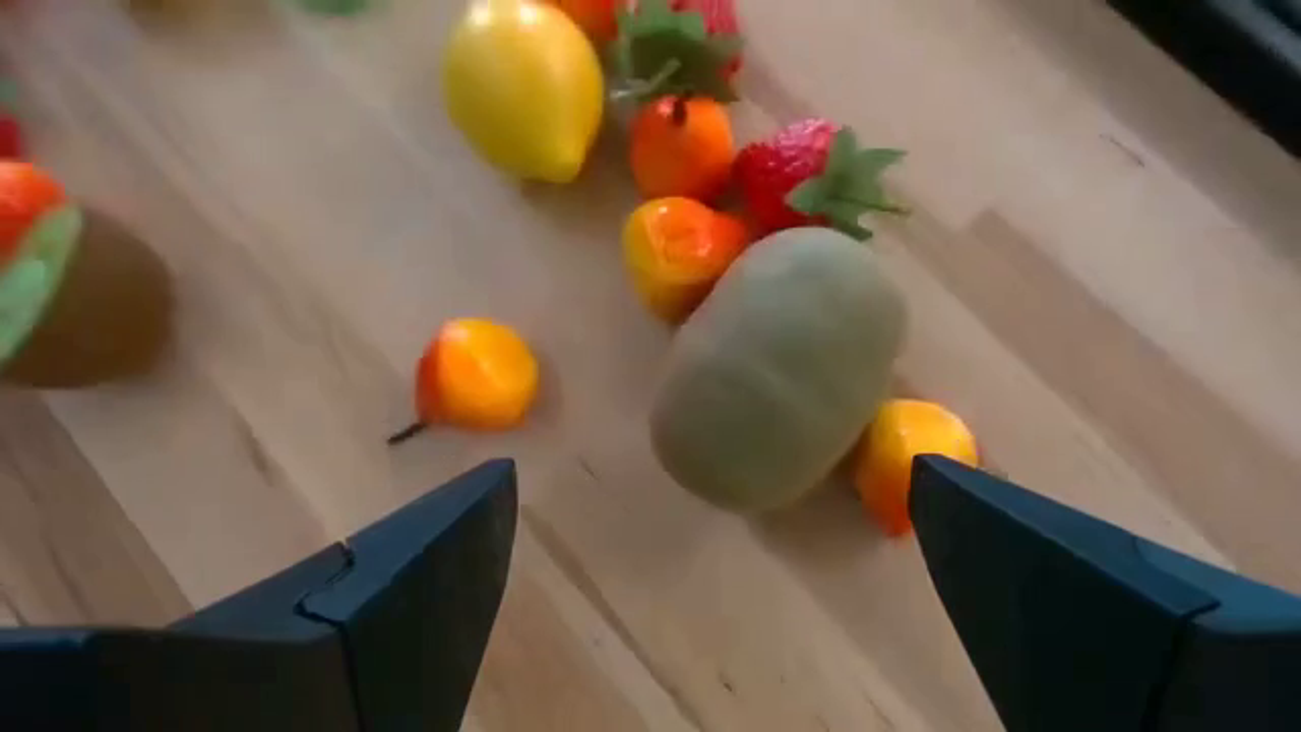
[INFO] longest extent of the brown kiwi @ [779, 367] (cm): 7.1
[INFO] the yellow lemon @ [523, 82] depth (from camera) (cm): 16.9
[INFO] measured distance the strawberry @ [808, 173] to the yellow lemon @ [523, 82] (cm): 7.7
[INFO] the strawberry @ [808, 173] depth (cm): 16.7
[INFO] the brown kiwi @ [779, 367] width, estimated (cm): 4.8
